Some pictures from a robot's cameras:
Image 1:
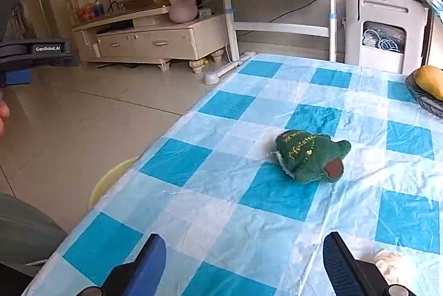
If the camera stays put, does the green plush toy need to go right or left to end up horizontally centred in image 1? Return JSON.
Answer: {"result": "left"}
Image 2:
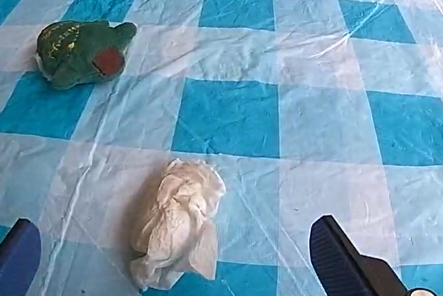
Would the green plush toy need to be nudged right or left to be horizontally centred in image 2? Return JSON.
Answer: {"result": "right"}
